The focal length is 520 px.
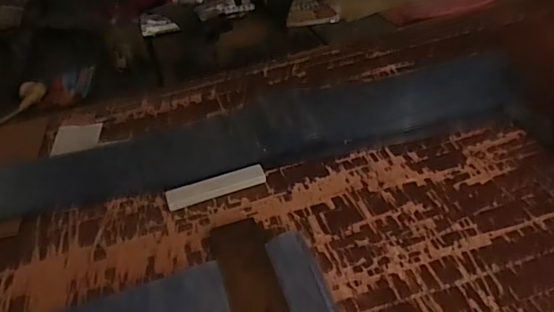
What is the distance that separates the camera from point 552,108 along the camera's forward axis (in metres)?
0.62

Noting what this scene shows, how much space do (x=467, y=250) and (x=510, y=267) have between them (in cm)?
3.9

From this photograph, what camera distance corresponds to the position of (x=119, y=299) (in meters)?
0.48

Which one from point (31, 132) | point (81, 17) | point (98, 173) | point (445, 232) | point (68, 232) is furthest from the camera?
point (81, 17)

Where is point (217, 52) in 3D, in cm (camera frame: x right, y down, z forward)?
(-9.7, -16.8, 84.3)

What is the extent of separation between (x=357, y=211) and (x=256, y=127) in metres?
0.17

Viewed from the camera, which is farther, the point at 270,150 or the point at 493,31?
the point at 493,31

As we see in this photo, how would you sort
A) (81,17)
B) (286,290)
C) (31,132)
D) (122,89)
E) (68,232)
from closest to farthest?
(286,290), (68,232), (31,132), (122,89), (81,17)

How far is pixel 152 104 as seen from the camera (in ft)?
2.47

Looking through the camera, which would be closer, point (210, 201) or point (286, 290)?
point (286, 290)

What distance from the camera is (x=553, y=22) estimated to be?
80.6 centimetres

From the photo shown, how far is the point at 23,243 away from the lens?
55.5cm

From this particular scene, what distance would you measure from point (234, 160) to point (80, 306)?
9.13 inches

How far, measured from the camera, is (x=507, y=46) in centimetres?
76.9

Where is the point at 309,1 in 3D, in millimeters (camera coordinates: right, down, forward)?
(64, -307, 1033)

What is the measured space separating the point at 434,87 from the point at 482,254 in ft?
0.96

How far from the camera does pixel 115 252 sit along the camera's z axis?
53.6 centimetres

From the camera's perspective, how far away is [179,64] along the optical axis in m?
0.84

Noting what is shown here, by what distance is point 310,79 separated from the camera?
0.77 m

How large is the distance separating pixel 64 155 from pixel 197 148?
17.8cm

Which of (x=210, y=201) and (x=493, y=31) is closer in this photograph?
(x=210, y=201)

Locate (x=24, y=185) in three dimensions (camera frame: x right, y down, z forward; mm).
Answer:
(-305, 36, 624)

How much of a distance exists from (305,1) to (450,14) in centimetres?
29.0
